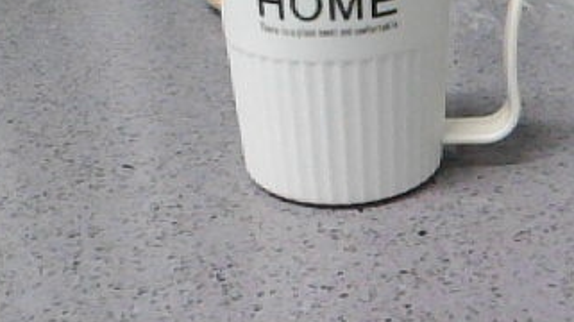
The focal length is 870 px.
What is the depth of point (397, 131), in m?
0.297
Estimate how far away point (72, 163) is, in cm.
34.5
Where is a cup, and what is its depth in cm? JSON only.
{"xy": [344, 45], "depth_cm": 27.5}
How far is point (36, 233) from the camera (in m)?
0.296
